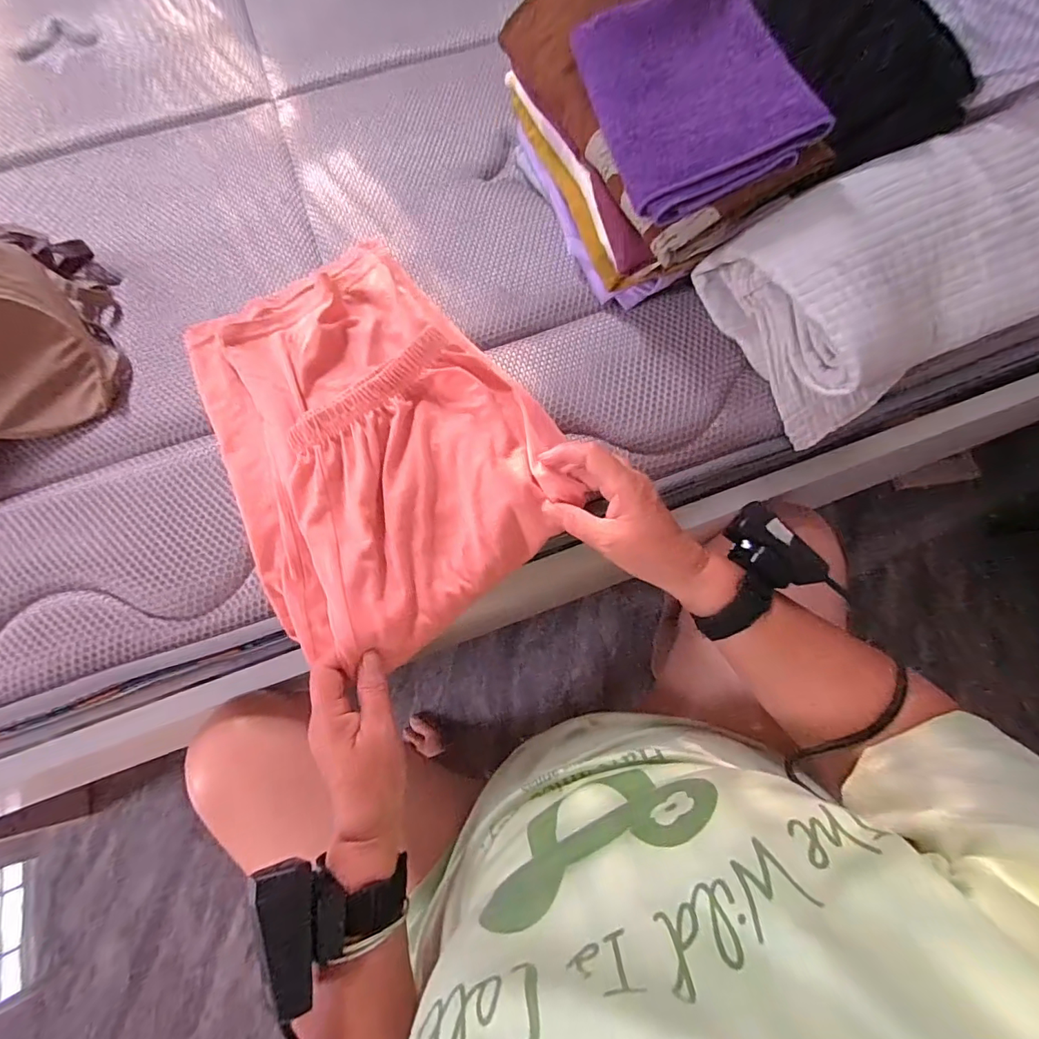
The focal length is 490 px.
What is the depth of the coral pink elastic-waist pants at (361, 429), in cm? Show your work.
Edge pixels: (262, 298), (433, 642)
Real size ≈ 32.5 cm
Size in the image = √((433 - 262)² + (642 - 298)²) = 384 px
Depth = focal length · real size / size in the image = 490 · 32.5 / 384 = 41.5 cm
